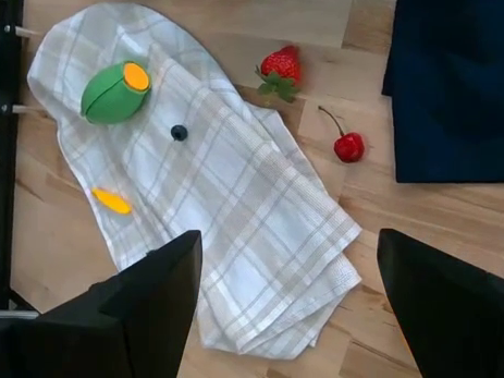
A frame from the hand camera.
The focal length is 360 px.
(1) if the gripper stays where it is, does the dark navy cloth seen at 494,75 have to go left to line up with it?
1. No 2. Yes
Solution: 2
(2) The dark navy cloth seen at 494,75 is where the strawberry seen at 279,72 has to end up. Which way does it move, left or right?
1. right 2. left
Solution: 1
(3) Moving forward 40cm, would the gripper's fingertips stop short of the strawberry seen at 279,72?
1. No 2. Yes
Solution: 1
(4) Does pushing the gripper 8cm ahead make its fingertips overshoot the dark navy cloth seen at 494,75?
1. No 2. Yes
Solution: 1
